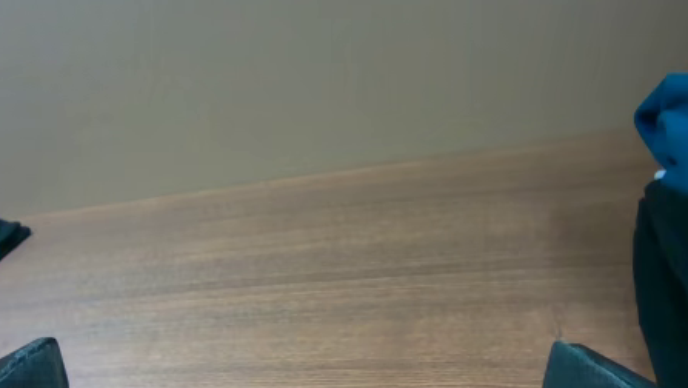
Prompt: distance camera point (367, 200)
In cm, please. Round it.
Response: about 56 cm

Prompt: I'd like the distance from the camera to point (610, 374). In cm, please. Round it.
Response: about 8 cm

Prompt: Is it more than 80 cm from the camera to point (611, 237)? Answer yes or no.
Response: no

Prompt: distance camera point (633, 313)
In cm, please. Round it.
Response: about 34 cm

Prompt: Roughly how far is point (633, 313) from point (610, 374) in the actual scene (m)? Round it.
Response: about 0.31 m

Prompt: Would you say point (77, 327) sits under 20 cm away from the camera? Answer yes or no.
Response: no

